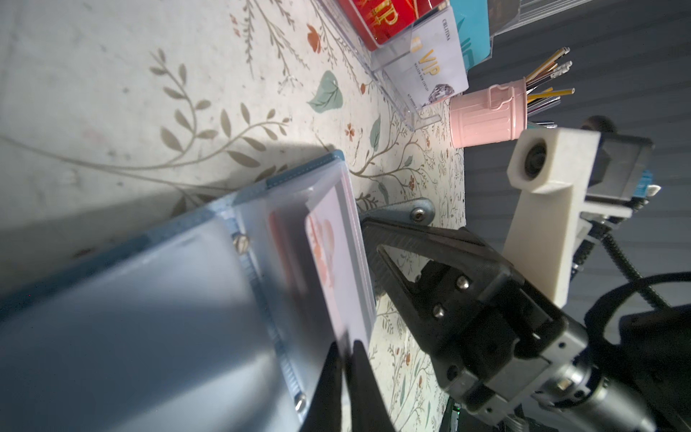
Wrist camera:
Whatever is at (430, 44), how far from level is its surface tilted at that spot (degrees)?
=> 78
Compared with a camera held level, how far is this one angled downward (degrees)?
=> 33
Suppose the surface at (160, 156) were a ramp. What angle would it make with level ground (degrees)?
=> 0
